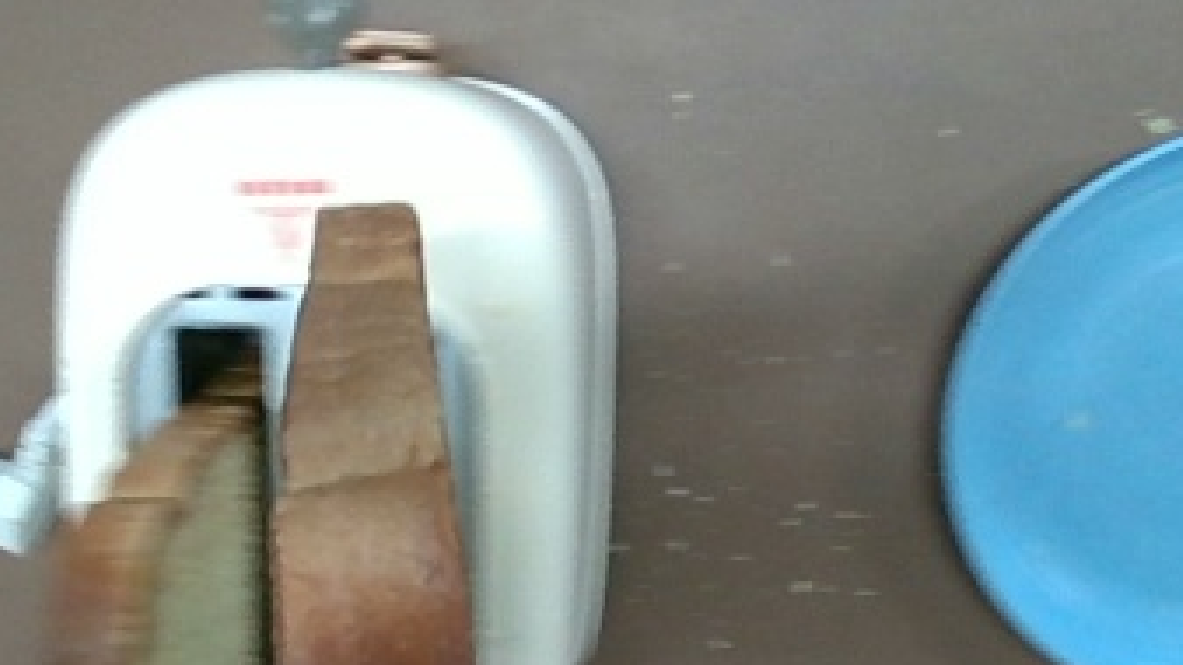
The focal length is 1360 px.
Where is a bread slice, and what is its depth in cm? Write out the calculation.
Location: (372, 575)
Edges: (274, 605), (467, 593)
Apparent span = sqrt((467 - 274)**2 + (605 - 593)**2) = 193 px
Physical span ~ 1.8 cm
Depth = focal length * physical span / apparent span = 1360 * 1.8 / 193 = 12.7 cm
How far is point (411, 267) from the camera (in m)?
0.18
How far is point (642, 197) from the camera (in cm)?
46.3
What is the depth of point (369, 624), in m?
0.12
